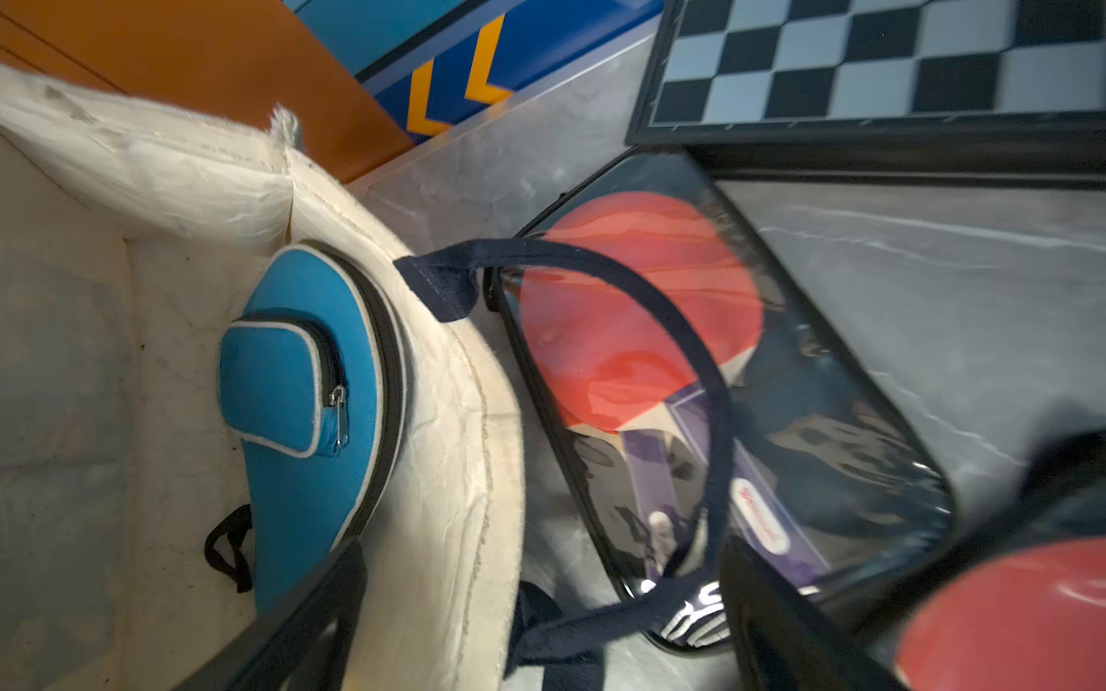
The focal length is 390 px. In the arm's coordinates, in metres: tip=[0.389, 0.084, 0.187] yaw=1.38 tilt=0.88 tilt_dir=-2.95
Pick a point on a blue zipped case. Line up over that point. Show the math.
Blue zipped case: at (311, 383)
Going straight down, the gripper lands at: (653, 515)
Offset right in the picture ≈ -0.174 m
Offset up in the picture ≈ 0.067 m
Picture right, in the arm's axes = (cos(yaw), sin(yaw)) = (cos(1.38), sin(1.38)) = (0.190, 0.982)
Picture up, in the arm's axes = (-sin(yaw), cos(yaw)) = (-0.982, 0.190)
Move = offset right × picture right + offset up × picture up = -0.174 × (0.190, 0.982) + 0.067 × (-0.982, 0.190) = (-0.099, -0.158) m
Goal = tip + move = (0.389, 0.084) + (-0.099, -0.158) = (0.290, -0.074) m
Distance to move = √((-0.099)² + (-0.158)²) = 0.186 m
Lined up before moving (within 0.02 m)? 0.186 ≥ 0.02, so no
